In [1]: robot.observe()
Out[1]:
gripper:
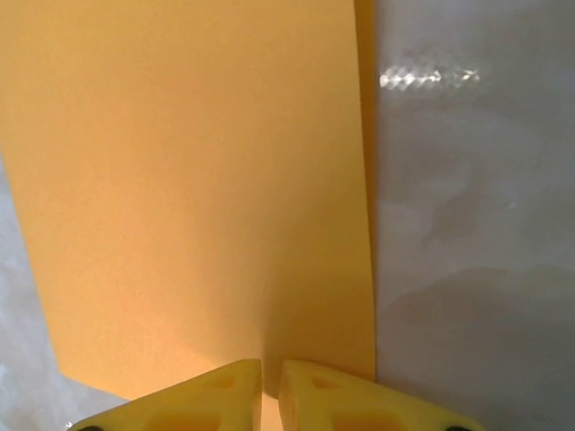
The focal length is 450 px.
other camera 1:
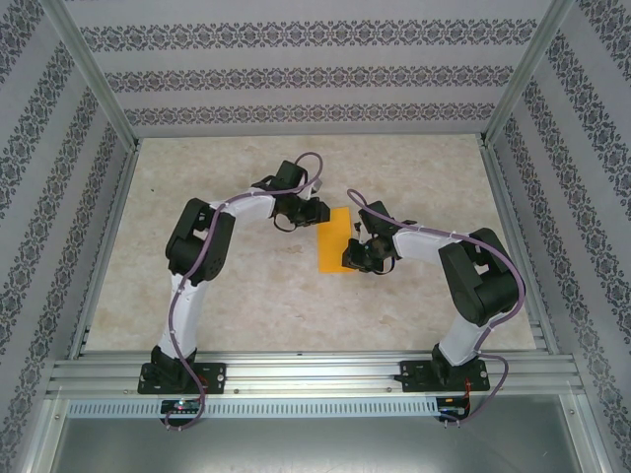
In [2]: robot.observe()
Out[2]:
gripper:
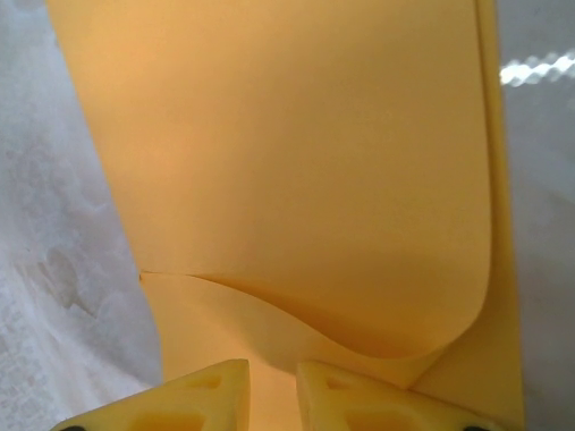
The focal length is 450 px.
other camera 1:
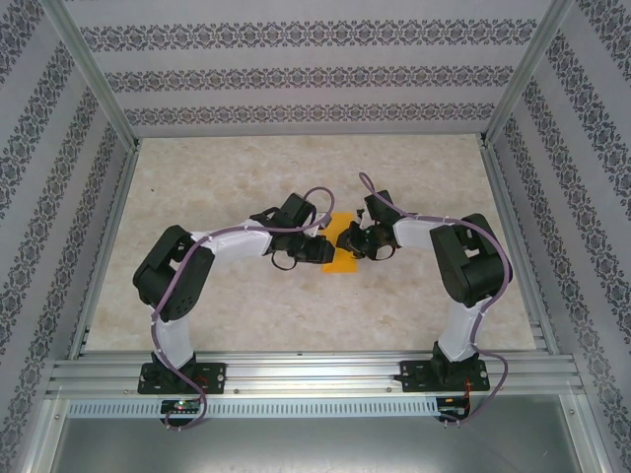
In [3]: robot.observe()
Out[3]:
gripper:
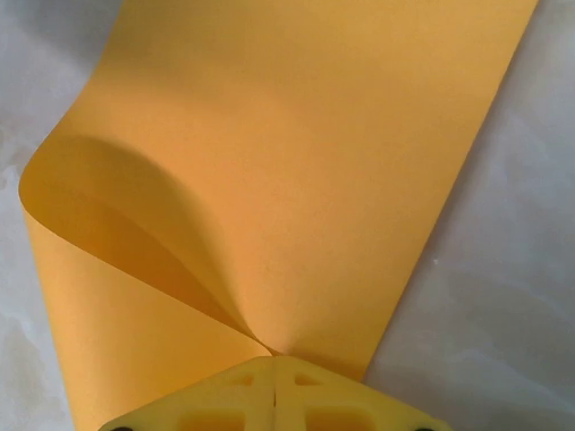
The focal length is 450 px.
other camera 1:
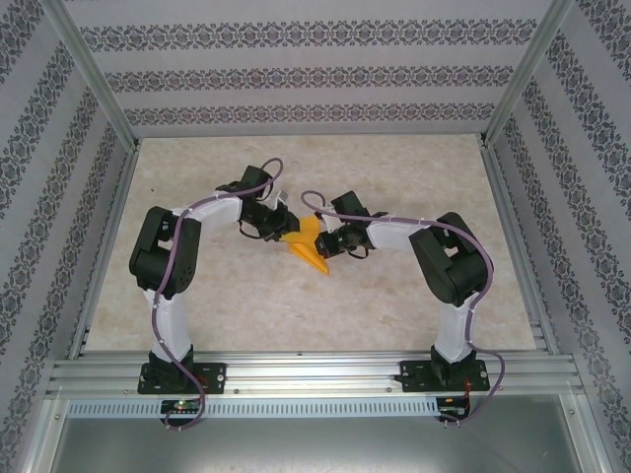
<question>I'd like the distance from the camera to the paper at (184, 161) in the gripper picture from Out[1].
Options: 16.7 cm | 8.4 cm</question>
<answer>8.4 cm</answer>
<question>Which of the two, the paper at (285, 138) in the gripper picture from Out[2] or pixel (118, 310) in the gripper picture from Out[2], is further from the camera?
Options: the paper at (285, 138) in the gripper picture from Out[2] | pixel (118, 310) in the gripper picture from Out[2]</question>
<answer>pixel (118, 310) in the gripper picture from Out[2]</answer>
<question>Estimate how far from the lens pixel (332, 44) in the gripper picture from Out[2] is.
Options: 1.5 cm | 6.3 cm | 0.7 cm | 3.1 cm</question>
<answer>6.3 cm</answer>
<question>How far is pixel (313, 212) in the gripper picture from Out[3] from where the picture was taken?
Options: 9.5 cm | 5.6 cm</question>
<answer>9.5 cm</answer>
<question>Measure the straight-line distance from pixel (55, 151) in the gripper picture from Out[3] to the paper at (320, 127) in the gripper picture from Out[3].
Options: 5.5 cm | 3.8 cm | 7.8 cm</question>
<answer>7.8 cm</answer>
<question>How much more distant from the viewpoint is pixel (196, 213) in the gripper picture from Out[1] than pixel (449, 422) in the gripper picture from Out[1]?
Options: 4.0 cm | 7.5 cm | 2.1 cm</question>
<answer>2.1 cm</answer>
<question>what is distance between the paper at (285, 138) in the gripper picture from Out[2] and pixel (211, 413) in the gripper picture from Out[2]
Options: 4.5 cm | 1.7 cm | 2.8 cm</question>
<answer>4.5 cm</answer>
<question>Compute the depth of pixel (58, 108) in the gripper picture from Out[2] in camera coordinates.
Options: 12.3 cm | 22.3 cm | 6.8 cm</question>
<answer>12.3 cm</answer>
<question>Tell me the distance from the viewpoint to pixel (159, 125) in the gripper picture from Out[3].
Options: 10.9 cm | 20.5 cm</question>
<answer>10.9 cm</answer>
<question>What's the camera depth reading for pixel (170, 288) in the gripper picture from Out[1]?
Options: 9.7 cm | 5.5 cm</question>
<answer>9.7 cm</answer>
